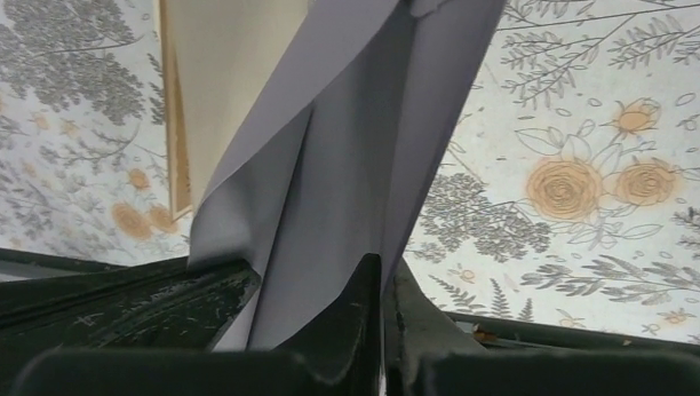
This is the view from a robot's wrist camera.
Along the camera's viewing axis, pixel 52,187 is 46.4 centimetres out.
The distance from the camera to pixel 636,299 comes out to 28.9 centimetres.
Between pixel 636,299 and pixel 52,187, the distance is 48.2 centimetres.
From the viewpoint of this photo, pixel 670,274 is 27.1 centimetres away.
Pixel 420,144 has a depth from the camera of 9.8 centimetres.
Along the camera's viewing axis, pixel 88,23 is 34.0 centimetres out.
Measured from the camera, pixel 216,243 is 15.1 centimetres away.
